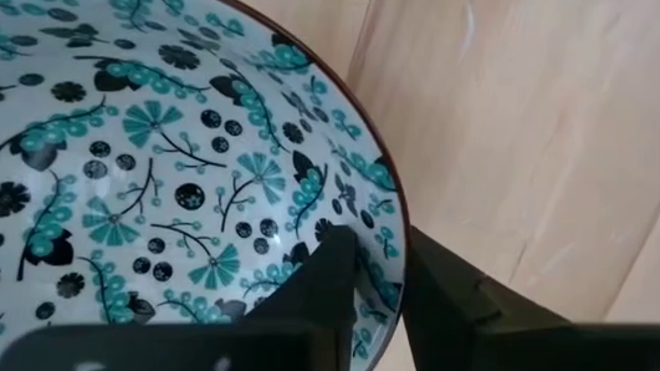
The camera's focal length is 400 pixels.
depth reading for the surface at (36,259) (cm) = 11.7
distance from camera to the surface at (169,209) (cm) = 12.6
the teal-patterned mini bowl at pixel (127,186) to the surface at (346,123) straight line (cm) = 7.6
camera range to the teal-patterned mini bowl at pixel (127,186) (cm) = 12.2
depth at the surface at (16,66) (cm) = 9.3
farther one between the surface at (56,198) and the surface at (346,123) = surface at (56,198)
